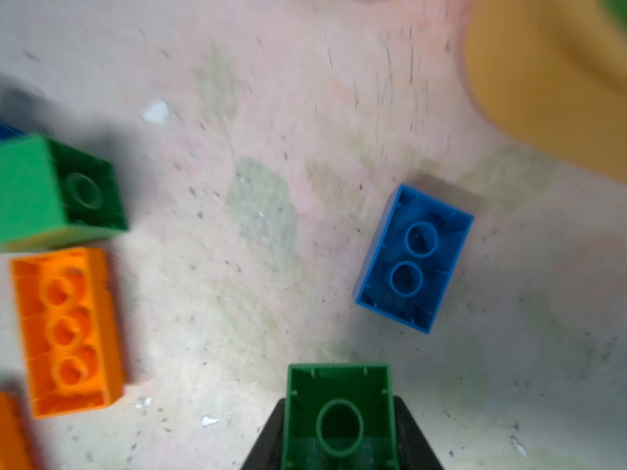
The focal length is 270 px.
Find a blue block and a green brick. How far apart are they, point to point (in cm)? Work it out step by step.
Blue block: at (423, 229), depth ≈ 11.4 cm
Green brick: at (30, 193), depth ≈ 9.8 cm
Difference across the image ≈ 14.6 cm
Depth difference = 11.4 - 9.8 = 1.6 cm
Straight-line distance = √(difference across the image² + depth difference²) = √(14.6² + 1.6²) = 14.7 cm
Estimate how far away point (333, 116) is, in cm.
13.0
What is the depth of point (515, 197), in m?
0.132
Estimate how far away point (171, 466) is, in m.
0.130
